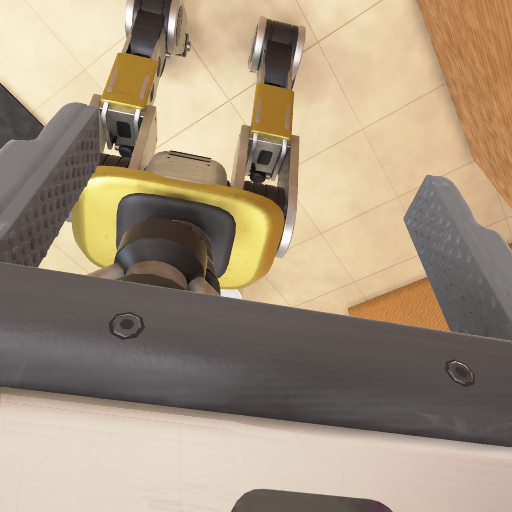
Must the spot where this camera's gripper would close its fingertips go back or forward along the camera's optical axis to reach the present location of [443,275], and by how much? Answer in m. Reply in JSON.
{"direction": "back", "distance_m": 0.021}

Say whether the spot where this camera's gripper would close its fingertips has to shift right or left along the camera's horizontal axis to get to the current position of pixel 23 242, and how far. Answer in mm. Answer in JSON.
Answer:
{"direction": "left", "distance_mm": 55}

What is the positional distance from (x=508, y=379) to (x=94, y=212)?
1.885ft

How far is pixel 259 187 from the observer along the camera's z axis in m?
0.658

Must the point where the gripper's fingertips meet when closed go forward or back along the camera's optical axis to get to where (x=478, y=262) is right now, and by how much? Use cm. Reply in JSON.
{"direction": "back", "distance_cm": 3.5}

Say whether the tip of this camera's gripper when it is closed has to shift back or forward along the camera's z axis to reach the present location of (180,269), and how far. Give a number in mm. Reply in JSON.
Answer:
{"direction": "forward", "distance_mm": 262}

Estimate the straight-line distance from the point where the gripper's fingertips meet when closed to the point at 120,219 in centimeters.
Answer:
46.5

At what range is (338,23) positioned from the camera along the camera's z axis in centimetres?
123.8

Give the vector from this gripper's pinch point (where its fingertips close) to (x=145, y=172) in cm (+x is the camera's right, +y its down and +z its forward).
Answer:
(-14.7, -7.8, 41.2)

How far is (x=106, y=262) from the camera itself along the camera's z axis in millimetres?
631

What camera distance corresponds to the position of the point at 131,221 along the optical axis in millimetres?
577

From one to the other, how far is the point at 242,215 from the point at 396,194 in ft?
3.873

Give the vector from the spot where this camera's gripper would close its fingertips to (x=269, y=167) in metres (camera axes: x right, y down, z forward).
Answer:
(0.021, -0.126, 0.616)

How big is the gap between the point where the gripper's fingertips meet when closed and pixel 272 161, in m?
0.615

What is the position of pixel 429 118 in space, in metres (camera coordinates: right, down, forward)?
(0.571, -0.452, 1.419)

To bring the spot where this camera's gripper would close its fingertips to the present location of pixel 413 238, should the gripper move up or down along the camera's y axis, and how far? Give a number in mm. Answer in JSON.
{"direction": "down", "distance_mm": 25}

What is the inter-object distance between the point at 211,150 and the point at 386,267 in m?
0.899

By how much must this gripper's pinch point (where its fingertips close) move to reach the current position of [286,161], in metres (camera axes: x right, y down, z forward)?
(0.048, -0.127, 0.570)

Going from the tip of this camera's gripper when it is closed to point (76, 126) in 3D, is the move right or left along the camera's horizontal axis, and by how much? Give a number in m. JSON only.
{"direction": "left", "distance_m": 0.054}

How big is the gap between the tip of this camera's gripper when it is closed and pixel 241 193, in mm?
429
